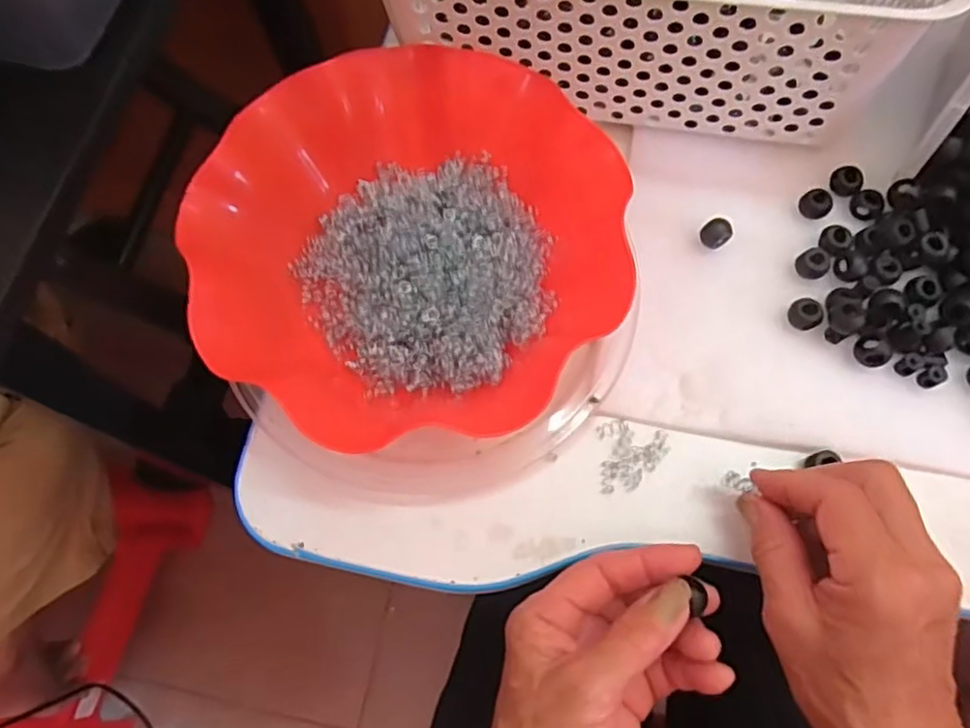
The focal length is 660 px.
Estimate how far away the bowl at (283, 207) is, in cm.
35.8
